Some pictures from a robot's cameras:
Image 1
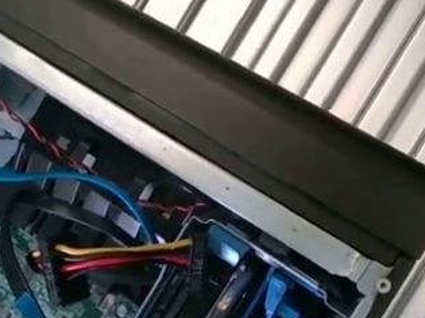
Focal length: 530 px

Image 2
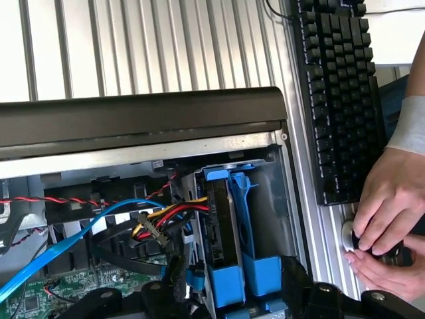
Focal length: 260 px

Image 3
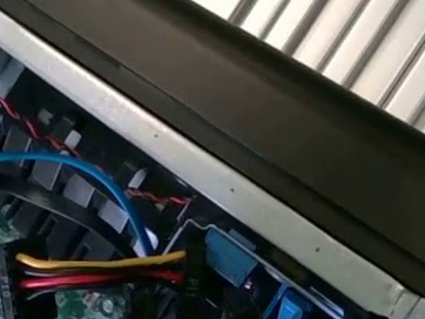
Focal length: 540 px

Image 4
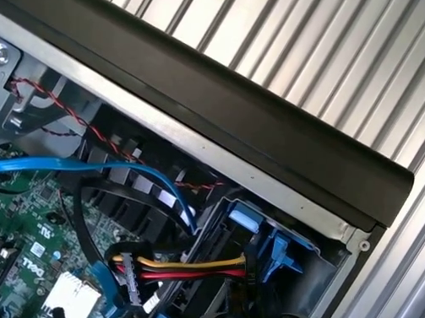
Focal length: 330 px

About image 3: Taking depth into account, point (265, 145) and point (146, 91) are 40mm apart.
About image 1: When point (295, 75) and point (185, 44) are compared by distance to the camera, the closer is point (185, 44).
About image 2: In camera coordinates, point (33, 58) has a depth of 317mm.
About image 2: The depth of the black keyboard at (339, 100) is 380mm.
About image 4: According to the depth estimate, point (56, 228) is 336mm from the camera.
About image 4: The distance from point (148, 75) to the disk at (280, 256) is 119mm.
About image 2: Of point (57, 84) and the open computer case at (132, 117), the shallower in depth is the open computer case at (132, 117).
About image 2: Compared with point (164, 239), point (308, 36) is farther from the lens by 237mm.
